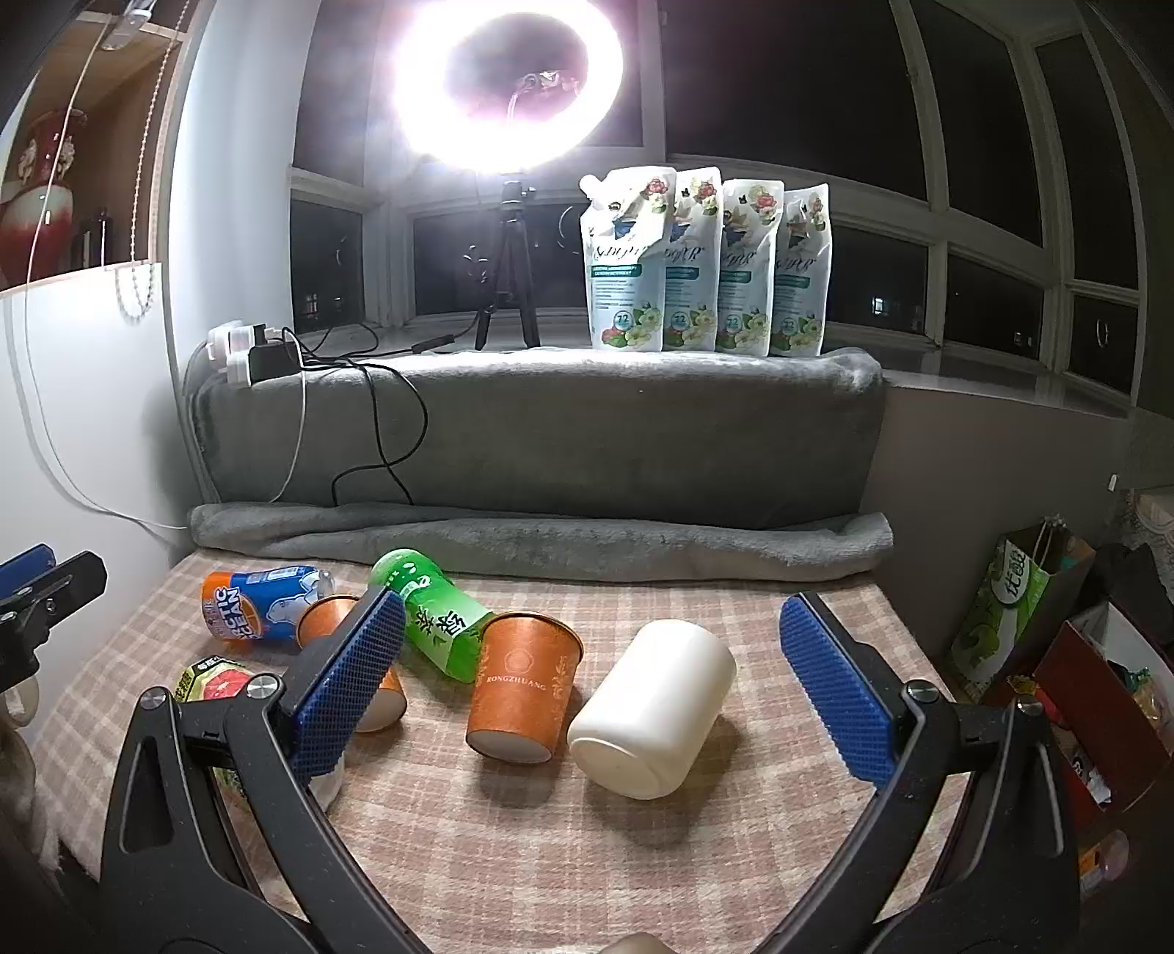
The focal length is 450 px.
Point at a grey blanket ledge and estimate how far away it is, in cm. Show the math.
Location: (467, 541)
Edges: (540, 577), (541, 516)
Size in the image = sqrt((541 - 540)^2 + (577 - 516)^2) = 61 px
Real size ≈ 5.9 cm
Depth = focal length * real size / size in the image = 450 * 5.9 / 61 = 43.5 cm
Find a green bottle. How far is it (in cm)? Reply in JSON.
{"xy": [446, 621], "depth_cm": 28.7}
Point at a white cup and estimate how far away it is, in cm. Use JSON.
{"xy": [637, 737], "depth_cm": 19.1}
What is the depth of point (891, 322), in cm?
107.9
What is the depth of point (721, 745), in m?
0.242
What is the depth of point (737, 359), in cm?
41.3
